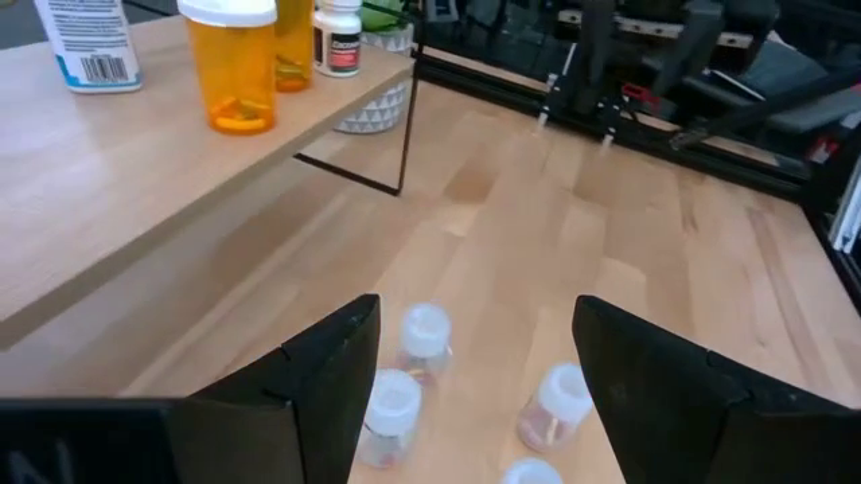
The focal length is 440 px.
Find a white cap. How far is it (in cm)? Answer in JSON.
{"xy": [396, 391], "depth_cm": 23.9}
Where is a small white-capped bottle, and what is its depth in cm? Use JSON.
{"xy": [554, 412], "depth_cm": 26.2}
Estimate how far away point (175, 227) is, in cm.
18.7
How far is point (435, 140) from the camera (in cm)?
60.4
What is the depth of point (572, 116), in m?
0.69
